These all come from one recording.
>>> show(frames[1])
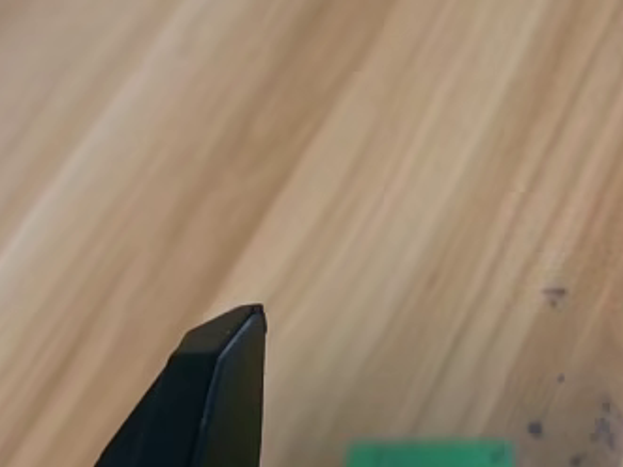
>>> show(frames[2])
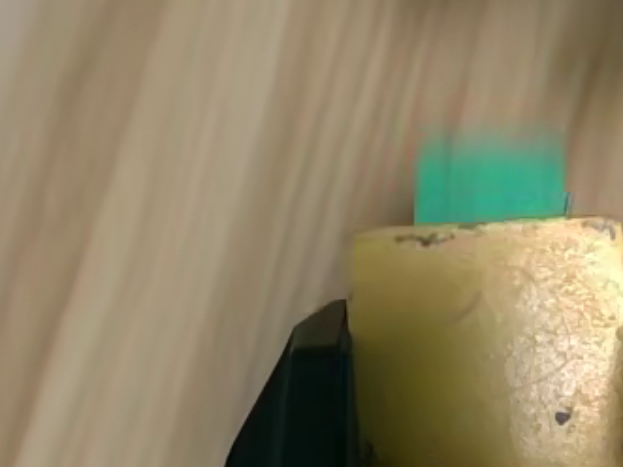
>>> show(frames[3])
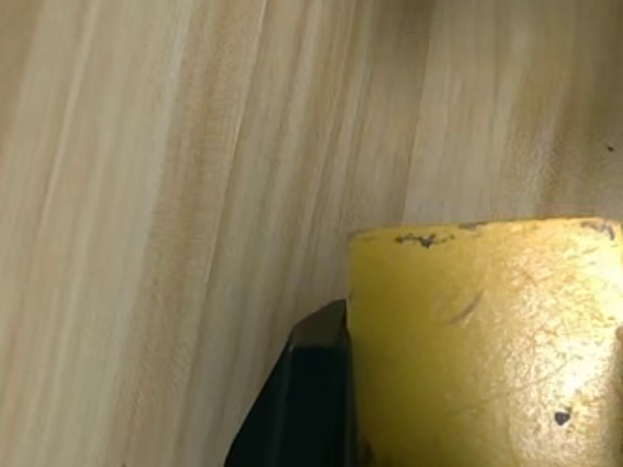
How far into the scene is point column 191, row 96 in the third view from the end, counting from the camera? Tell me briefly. Close to 31.5 cm.
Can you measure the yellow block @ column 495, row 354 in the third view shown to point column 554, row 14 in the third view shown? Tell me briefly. They're about 18.1 cm apart.
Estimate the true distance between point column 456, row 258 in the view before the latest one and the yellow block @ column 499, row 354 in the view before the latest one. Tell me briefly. I get 1.6 cm.
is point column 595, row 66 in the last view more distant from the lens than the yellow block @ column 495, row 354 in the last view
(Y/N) Y.
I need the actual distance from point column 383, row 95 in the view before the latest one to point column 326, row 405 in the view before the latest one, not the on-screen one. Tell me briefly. That's roughly 23.0 cm.
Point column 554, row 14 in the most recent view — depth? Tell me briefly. About 24.9 cm from the camera.
